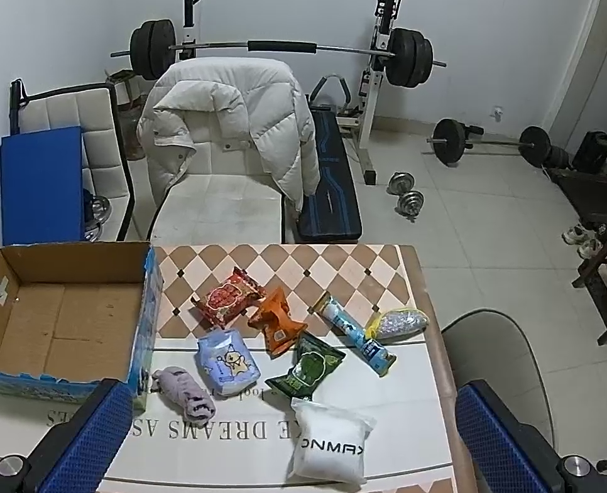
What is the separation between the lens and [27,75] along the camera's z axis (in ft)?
3.418

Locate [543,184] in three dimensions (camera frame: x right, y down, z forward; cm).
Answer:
(169.7, -46.3, 235.1)

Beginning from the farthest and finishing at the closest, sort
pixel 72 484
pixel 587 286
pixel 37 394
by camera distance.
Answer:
pixel 587 286, pixel 37 394, pixel 72 484

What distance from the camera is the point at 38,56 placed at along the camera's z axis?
1.083m

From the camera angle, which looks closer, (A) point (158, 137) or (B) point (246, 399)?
(B) point (246, 399)

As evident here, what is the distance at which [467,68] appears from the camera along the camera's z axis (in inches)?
84.72

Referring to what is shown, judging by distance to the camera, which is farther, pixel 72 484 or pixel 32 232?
pixel 32 232

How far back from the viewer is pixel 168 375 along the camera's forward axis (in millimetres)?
530

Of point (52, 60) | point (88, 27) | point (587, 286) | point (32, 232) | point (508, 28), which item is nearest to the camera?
point (32, 232)

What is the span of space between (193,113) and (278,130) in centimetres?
28.6

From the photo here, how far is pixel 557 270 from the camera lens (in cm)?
179.3

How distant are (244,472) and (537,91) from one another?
2868 millimetres

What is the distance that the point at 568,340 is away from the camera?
1.492m

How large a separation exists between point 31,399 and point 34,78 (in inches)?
47.18

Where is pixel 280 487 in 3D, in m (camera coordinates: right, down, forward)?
(-0.031, 0.337, 0.469)

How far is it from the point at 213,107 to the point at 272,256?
68.1cm

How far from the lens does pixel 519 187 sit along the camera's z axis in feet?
7.435

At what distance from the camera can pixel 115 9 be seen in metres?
1.690

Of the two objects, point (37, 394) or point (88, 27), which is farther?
point (88, 27)

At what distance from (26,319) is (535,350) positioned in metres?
1.803

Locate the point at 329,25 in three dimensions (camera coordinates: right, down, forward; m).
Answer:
(0.154, -1.259, 1.948)

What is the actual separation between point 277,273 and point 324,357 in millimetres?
200

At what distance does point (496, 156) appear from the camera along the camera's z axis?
8.162 ft
